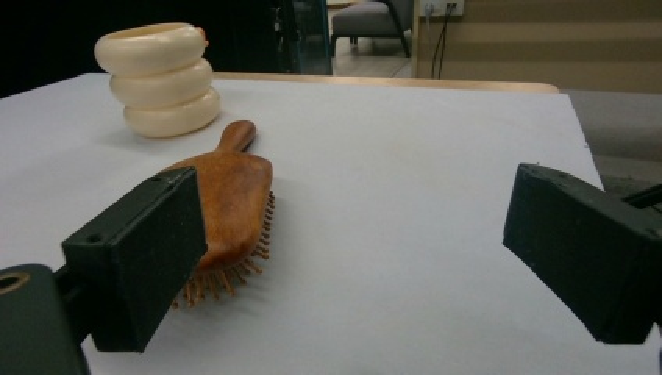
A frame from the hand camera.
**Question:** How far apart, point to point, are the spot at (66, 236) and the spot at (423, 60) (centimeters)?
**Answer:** 150.7

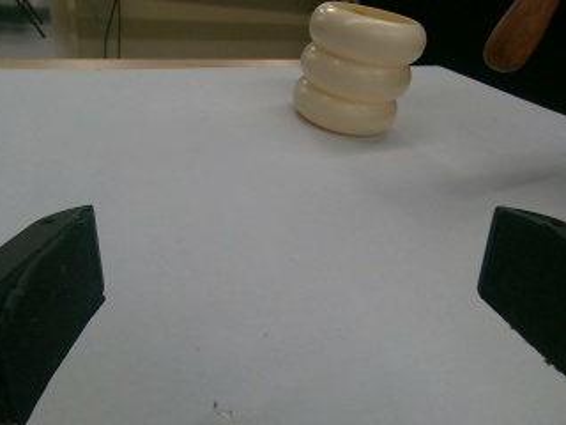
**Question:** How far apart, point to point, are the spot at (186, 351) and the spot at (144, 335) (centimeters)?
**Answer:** 1.9

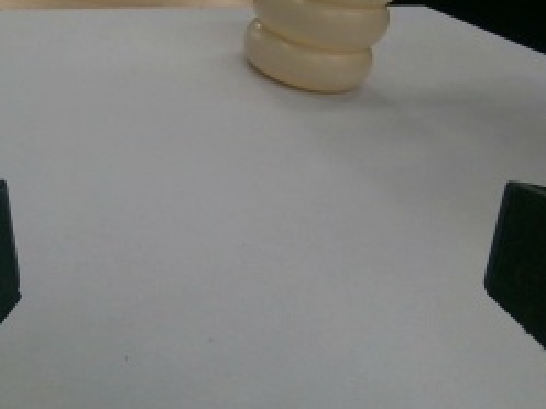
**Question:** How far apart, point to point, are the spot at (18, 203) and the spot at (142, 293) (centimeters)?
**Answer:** 7.2

